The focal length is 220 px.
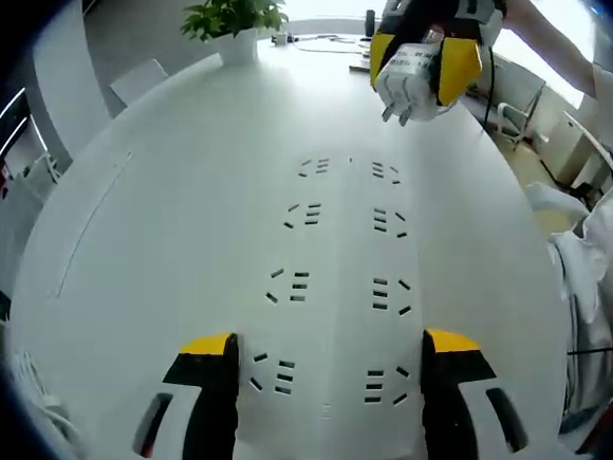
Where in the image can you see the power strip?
(340, 284)

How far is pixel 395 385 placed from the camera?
77mm

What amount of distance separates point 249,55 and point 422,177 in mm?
733

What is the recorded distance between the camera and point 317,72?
40.8 centimetres

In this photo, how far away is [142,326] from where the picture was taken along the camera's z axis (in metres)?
0.130

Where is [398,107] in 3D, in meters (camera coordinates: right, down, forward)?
(0.056, -0.077, 0.116)

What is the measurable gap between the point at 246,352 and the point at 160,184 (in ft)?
0.750

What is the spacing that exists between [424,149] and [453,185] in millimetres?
60

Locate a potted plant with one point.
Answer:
[237, 15]

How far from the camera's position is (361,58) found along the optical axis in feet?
1.636

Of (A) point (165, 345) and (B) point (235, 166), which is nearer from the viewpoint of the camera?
(A) point (165, 345)

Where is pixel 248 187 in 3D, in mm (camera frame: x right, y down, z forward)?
(-53, -39, 200)

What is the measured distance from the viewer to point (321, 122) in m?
0.259

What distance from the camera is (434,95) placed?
0.098m

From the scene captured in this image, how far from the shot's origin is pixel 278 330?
0.098 meters

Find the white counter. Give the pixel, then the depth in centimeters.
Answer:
(134, 232), 18.6 centimeters

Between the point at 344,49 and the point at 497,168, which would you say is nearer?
the point at 497,168

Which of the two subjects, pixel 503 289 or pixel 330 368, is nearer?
pixel 330 368

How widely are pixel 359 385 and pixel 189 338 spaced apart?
114mm

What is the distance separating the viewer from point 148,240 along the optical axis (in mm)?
178
